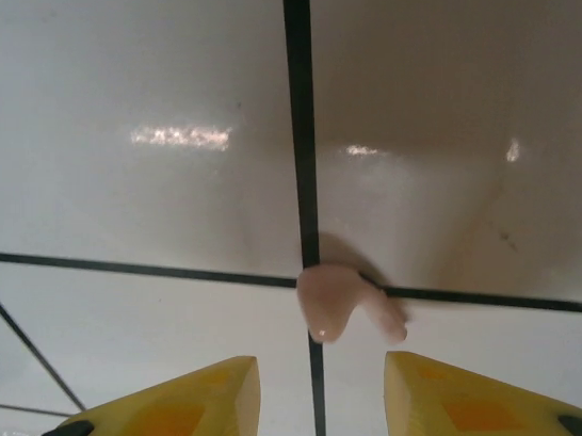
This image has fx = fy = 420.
(1) Please tell me the depth of the loose earbud seen at <338, 300> as seen from the camera. [cm] Return JSON.
Solution: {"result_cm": 8.9}
(2) Distance of point <498, 405> from the lens in cm? Return JSON.
Solution: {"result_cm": 6.6}
(3) camera to point <55, 352> distance pls
[cm] Return JSON.
Solution: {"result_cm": 14.8}
(4) Camera distance of the tiles seen at <130, 67> in cm? Return JSON.
Solution: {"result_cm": 7.3}
(5) What's the straight distance from the loose earbud seen at <338, 300> over to the tiles seen at <130, 67> in cm? Return JSON.
Solution: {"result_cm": 5.9}
